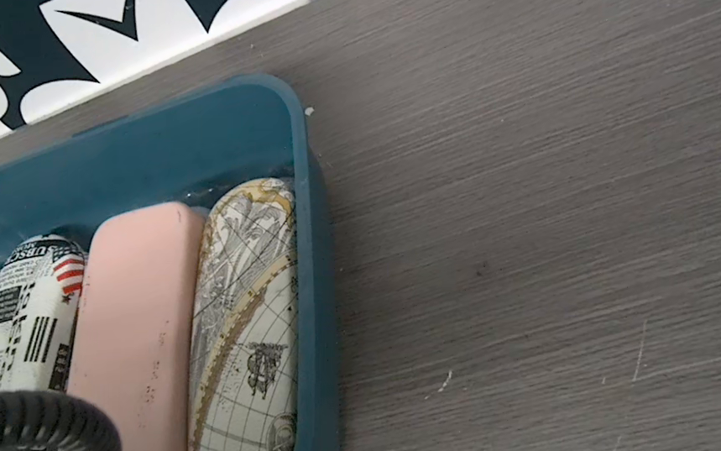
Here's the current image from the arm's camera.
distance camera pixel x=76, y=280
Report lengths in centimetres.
About 32.0 centimetres
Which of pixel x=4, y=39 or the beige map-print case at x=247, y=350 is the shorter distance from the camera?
The beige map-print case at x=247, y=350
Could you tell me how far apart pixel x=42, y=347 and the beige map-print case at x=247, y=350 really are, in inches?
About 5.0 inches
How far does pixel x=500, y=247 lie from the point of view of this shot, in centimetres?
About 31.5 centimetres
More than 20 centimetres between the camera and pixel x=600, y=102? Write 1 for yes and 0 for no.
1
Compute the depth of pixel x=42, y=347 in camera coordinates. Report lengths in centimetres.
About 30.0 centimetres
